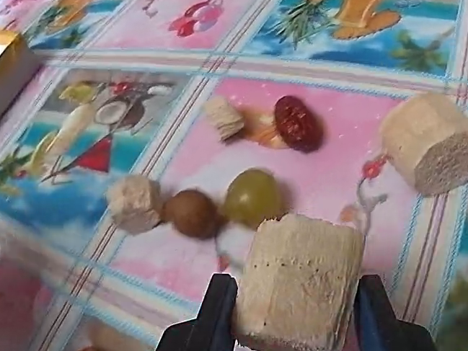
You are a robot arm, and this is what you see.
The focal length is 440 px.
Tell me if the brown fruit at (192, 212) is wider than 1 centimetre. True or false? true
